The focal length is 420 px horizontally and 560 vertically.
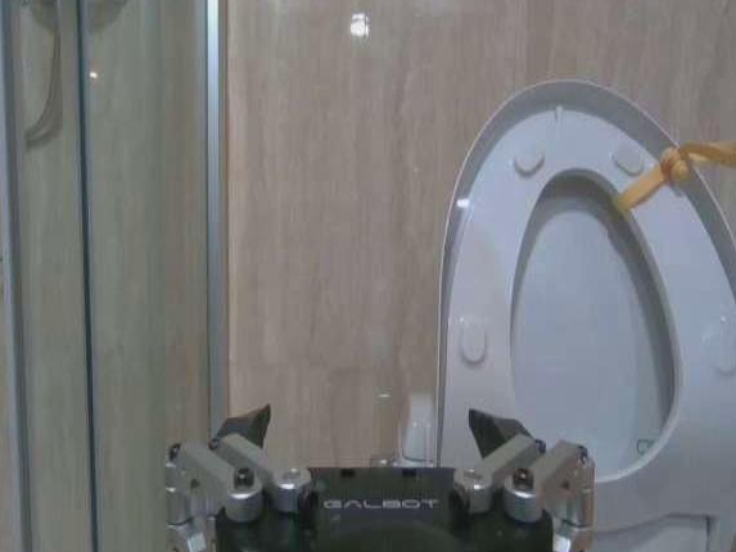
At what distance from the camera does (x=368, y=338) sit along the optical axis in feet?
2.516

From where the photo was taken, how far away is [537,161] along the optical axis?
55.0 cm

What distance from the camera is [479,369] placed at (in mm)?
512

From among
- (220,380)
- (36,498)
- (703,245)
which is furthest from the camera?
(220,380)

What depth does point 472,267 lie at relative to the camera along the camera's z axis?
54.1 centimetres

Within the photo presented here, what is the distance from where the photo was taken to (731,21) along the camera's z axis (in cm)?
76.2

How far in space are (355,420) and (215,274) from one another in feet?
1.048

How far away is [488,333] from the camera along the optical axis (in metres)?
0.521

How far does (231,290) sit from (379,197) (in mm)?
305

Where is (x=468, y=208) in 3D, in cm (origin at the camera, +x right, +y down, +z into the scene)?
(13.2, -6.7, 56.1)

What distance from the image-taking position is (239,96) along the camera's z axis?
78.1 centimetres

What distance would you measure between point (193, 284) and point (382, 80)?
1.442 ft

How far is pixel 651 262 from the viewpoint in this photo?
0.523 m

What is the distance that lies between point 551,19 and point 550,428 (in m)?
0.563

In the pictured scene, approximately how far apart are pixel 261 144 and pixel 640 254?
62.5cm

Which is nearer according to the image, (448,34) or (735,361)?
(735,361)

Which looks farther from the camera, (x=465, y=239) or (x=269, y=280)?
(x=269, y=280)

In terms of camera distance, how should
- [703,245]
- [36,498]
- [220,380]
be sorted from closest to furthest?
1. [36,498]
2. [703,245]
3. [220,380]

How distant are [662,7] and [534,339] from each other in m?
0.566

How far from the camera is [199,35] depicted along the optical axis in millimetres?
695

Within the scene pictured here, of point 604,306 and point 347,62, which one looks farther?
point 347,62

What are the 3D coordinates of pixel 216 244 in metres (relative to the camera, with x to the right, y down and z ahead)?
(-0.270, -0.041, 0.727)

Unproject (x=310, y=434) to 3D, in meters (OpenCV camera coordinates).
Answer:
(-0.108, 0.220, 0.758)
